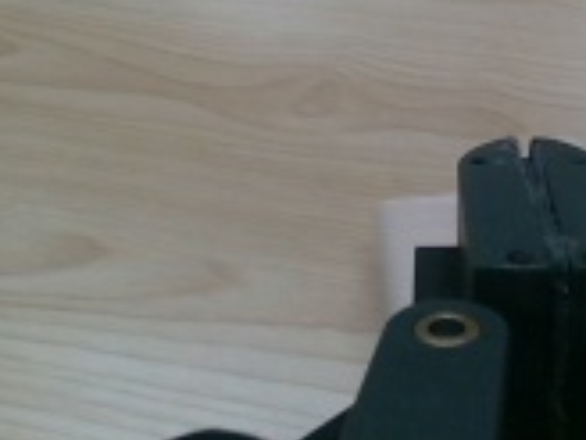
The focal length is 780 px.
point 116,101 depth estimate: 240 mm
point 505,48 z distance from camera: 216 mm
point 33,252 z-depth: 215 mm
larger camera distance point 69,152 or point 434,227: point 69,152
